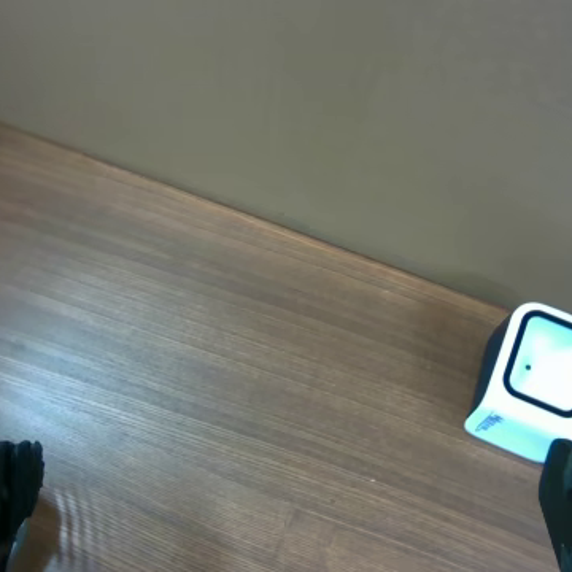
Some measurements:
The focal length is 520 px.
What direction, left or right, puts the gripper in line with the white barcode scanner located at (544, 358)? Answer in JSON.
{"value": "right"}
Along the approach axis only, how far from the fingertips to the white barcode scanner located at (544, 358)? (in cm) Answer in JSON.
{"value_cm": 31.8}
